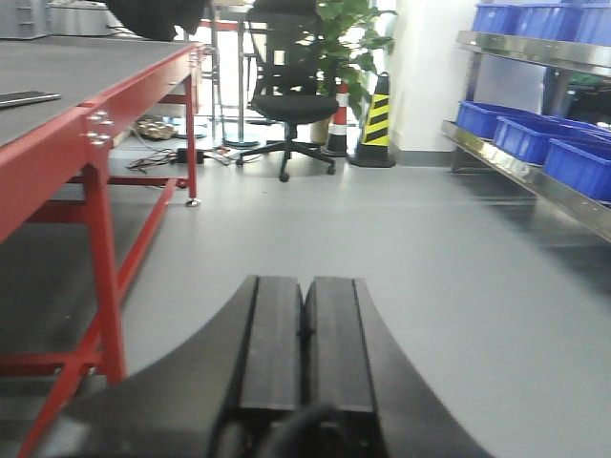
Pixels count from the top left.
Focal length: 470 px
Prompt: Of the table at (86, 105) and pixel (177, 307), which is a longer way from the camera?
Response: Pixel (177, 307)

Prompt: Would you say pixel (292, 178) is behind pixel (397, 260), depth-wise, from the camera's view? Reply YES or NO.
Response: YES

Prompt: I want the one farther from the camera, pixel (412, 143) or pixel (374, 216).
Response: Pixel (412, 143)

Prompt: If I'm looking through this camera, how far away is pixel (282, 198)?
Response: 260 cm

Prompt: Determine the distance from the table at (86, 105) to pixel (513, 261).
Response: 181 cm

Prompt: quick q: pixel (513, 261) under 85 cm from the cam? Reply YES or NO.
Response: NO

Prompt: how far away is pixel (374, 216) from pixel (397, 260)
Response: 47 cm

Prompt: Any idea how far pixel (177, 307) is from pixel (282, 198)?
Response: 110 cm

